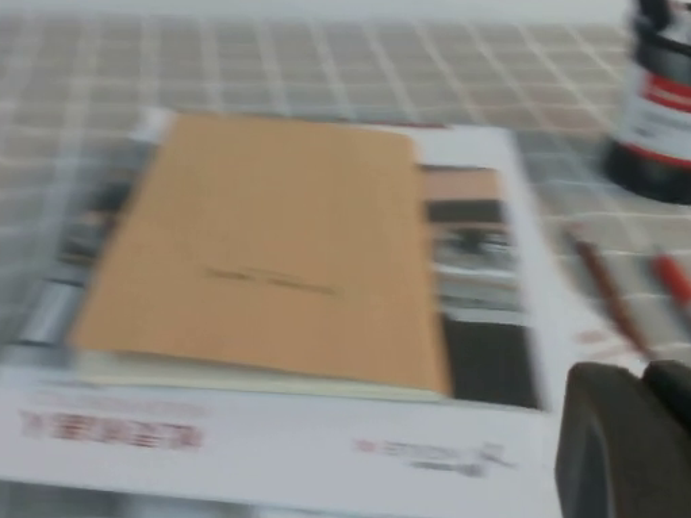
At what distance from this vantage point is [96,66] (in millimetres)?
613

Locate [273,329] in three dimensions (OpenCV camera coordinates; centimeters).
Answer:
(-2.8, 2.7, 31.7)

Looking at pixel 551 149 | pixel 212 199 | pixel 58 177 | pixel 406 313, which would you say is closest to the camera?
pixel 406 313

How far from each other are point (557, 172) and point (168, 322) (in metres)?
0.30

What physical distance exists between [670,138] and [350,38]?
11.39 inches

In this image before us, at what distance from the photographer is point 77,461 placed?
11.01 inches

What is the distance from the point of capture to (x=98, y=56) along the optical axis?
63.0 cm

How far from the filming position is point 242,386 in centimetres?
30.5

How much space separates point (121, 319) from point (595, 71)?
1.580 ft

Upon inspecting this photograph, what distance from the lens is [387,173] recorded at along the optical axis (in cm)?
42.1

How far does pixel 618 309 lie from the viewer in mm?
417

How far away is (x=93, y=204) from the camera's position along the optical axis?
0.40 m

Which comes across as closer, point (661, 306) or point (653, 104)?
point (661, 306)

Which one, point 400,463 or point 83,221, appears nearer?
point 400,463

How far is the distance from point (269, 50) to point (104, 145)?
19.6 centimetres

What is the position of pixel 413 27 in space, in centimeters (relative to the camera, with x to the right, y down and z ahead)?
(5.9, -20.2, 71.9)

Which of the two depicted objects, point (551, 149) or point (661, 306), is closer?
point (661, 306)

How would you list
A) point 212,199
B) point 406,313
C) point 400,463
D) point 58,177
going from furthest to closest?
point 58,177, point 212,199, point 406,313, point 400,463

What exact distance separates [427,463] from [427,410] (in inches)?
0.93

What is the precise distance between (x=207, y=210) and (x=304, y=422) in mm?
127

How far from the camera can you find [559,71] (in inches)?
25.83

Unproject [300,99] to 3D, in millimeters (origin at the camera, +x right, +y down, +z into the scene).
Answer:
(-32, -116, 591)

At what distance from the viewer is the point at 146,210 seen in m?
0.37
